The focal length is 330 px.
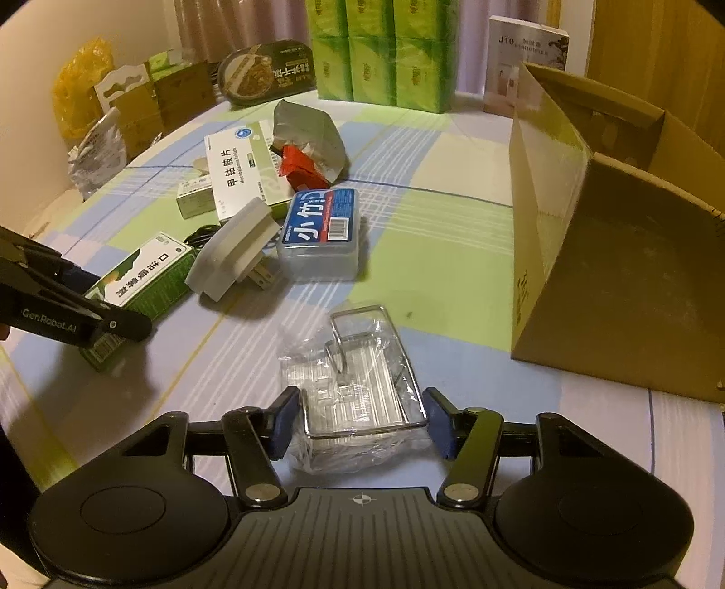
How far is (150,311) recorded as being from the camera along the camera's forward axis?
213 mm

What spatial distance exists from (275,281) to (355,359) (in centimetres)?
11.2

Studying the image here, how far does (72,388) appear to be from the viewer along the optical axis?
0.183 meters

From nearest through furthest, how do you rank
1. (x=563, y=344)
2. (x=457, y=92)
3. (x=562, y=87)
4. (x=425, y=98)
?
(x=563, y=344) → (x=562, y=87) → (x=425, y=98) → (x=457, y=92)

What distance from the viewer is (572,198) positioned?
11.3cm

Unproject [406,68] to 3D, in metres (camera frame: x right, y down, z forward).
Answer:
(0.073, -0.391, 0.436)

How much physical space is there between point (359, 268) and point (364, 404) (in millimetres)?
126

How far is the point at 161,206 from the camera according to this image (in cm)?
33.5

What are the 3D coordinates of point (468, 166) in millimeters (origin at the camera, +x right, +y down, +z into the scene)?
(123, -167, 348)

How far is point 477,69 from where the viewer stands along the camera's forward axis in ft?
3.577

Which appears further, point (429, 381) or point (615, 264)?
point (429, 381)

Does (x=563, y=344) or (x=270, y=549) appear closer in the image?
(x=270, y=549)

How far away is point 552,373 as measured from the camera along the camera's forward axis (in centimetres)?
18.1

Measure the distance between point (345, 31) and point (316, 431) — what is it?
592mm

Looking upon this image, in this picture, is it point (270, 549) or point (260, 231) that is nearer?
point (270, 549)

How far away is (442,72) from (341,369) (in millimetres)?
497

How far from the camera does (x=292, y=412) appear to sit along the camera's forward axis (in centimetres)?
12.3

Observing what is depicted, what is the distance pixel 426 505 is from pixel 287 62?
0.743 m

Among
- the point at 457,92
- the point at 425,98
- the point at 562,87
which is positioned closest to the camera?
the point at 562,87

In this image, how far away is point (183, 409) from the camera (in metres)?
0.176

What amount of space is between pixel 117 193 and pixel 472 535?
547 millimetres

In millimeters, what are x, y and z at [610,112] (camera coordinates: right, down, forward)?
(305, -247, 276)

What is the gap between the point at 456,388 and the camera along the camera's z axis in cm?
18.1
